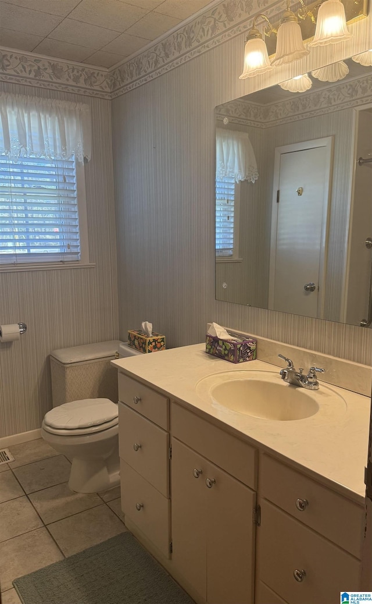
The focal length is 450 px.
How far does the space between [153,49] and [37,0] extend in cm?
71

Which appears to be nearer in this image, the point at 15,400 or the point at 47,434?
the point at 47,434

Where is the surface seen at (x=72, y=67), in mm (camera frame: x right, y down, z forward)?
(-725, -1493, 2891)

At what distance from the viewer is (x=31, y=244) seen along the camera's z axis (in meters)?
2.90

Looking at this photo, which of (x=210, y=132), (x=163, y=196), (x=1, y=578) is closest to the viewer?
(x=1, y=578)

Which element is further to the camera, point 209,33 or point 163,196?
point 163,196

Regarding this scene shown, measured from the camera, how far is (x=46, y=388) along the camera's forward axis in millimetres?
3098

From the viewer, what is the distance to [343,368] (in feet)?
5.44

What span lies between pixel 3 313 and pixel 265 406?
1.86 m

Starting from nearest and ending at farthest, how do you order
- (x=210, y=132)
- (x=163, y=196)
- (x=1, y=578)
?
(x=1, y=578) < (x=210, y=132) < (x=163, y=196)

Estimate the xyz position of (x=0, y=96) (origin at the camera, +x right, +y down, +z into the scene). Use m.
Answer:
(-1.09, -1.21, 2.67)

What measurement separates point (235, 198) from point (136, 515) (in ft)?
4.95

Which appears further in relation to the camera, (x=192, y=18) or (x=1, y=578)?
(x=192, y=18)

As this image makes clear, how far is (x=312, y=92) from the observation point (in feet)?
5.53

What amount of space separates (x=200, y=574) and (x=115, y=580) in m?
0.45

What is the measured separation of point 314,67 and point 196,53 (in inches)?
31.6

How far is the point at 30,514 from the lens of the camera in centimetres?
227

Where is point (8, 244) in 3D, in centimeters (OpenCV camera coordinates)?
(-111, -36, 283)

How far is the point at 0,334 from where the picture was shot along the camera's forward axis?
2824mm

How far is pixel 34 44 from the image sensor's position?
2.60 metres

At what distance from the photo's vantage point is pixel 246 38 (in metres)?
1.84

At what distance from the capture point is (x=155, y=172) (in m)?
2.70

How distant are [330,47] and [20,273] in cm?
214
